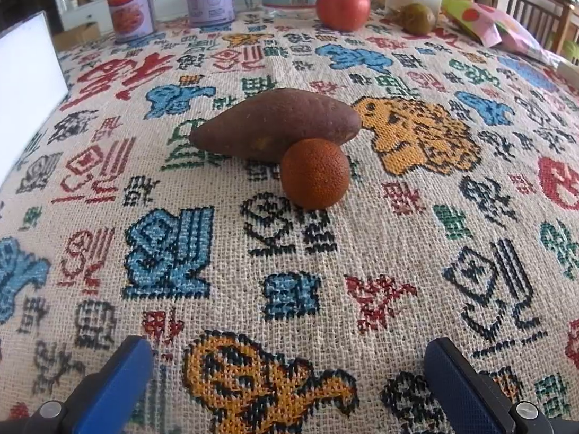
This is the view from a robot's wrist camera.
Q: Turn the image a quarter turn anticlockwise: which of the brown sweet potato at (x=275, y=124) or the red apple at (x=342, y=6) is then nearer the right-hand edge?
A: the brown sweet potato
Q: If one sentence says the brown-green fruit at (x=418, y=18) is not left of centre and another says the brown-green fruit at (x=418, y=18) is not right of centre, which sentence is correct, the first or the second?
A: the first
Q: Making a two-panel strip of the brown-green fruit at (x=418, y=18) and the orange at (x=315, y=173) arranged as they are in the photo, which panel goes on the right, the brown-green fruit at (x=418, y=18) or the orange at (x=315, y=173)?
A: the brown-green fruit
